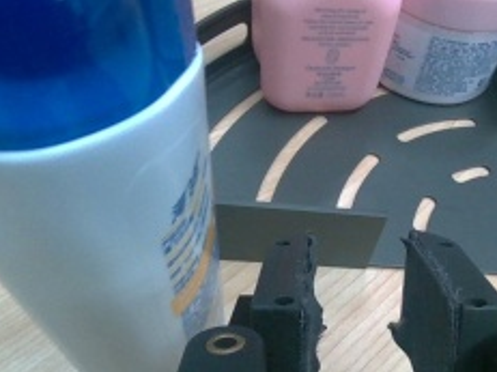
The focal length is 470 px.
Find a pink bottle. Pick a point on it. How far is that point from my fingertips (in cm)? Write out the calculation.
Where the fingertips would meet: at (356, 287), depth ≈ 11.4 cm
Pink bottle: at (321, 35), depth ≈ 22.7 cm
Ahead = object depth − fingertip depth = 22.7 − 11.4 = 11.3 cm
Right of the fingertips ≈ -0.7 cm
Down from the fingertips ≈ -11.5 cm
Distance = √(ahead² + right² + down²) = √(11.3² + (-0.7)² + (-11.5)²) = 16.1 cm
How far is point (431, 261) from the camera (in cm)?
9.4
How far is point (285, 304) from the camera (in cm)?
8.0
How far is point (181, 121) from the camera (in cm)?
7.0
